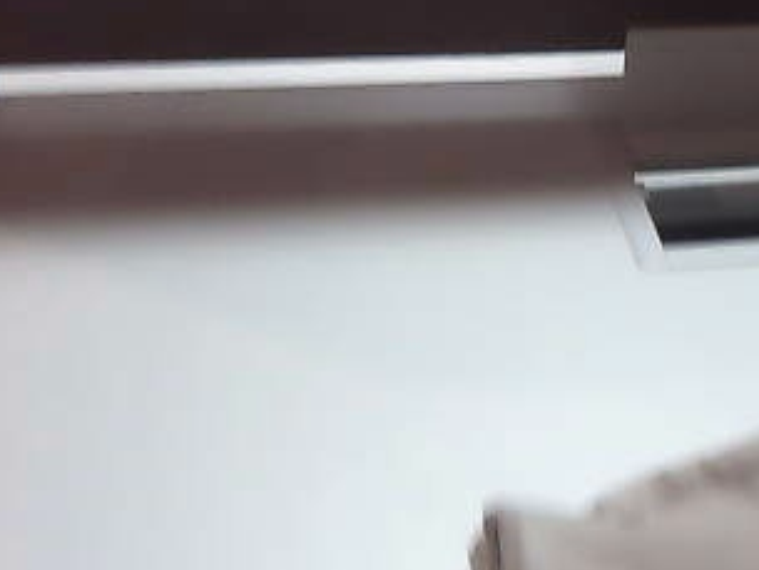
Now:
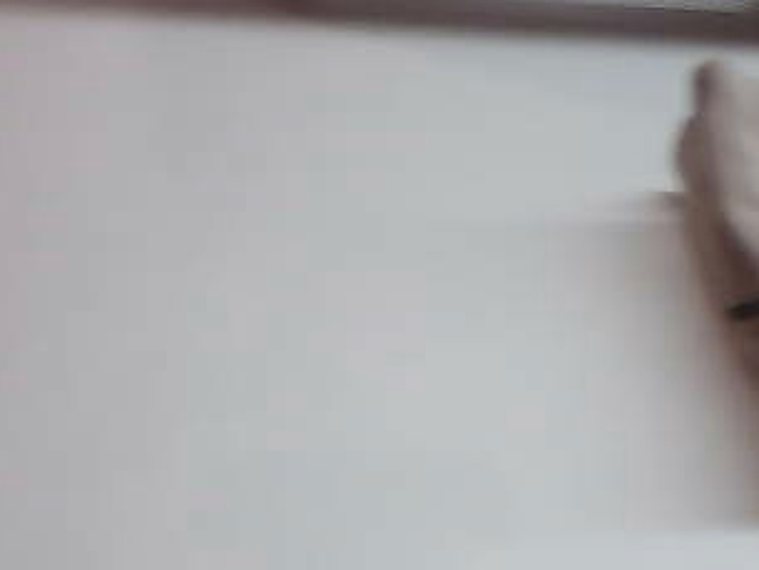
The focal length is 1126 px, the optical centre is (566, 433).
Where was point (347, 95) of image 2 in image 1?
[36, 409]
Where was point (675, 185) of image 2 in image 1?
[470, 569]
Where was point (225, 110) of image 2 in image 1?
out of view
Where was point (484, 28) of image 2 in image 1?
[225, 206]
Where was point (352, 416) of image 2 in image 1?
out of view
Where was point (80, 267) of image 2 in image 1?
out of view
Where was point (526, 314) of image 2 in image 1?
out of view
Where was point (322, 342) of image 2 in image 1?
out of view
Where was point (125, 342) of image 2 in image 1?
out of view
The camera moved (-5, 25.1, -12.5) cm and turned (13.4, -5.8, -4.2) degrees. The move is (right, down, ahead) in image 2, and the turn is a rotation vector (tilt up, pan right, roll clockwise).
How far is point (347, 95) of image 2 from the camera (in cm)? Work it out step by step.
Match in image 1: (36, 409)
Lens distortion: small
With the camera's turn undone = (36, 409) rotated by (-13.4, 5.8, 4.2) degrees = (155, 637)
Shift in y = 637 - 95 = 542 px
Pixels from centre = 637 - 433 = 204 px
Depth = (focal length * move down - pixels from centre * move ahead) / shift = (1126 * 25.1 - 204 * (-12.5)) / 542 = (28262.6 - (-2550)) / 542 = 30812.6 / 542 = 56.8 cm
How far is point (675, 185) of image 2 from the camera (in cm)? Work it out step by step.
Match in image 1: (470, 569)
Lens distortion: small
With the camera's turn undone = (470, 569) rotated by (-13.4, 5.8, 4.2) degrees = (562, 844)
Shift in y = 844 - 185 = 659 px
Pixels from centre = 844 - 433 = 411 px
Depth = (focal length * move down - pixels from centre * move ahead) / shift = (1126 * 25.1 - 411 * (-12.5)) / 659 = (28262.6 - (-5137.5)) / 659 = 33400.1 / 659 = 50.7 cm
